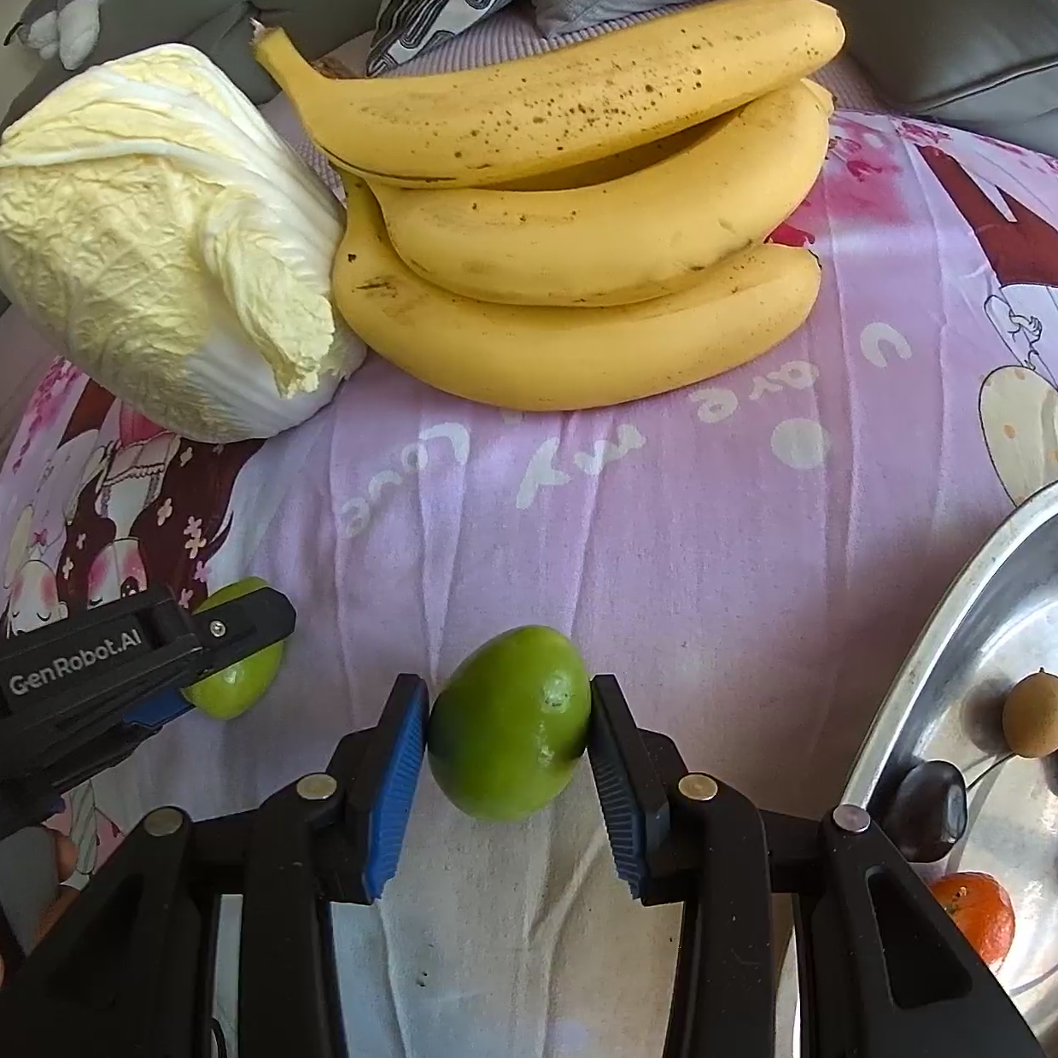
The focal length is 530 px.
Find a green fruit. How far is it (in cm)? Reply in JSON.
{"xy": [510, 721], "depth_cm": 10.4}
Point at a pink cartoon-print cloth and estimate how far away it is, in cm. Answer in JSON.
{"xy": [662, 529], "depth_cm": 15.0}
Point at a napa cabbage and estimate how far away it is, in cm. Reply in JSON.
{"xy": [149, 239], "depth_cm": 9.4}
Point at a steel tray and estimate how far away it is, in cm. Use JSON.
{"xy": [918, 675], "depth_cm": 8.8}
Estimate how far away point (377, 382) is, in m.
0.201
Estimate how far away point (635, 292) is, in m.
0.135
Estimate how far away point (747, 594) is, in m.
0.135
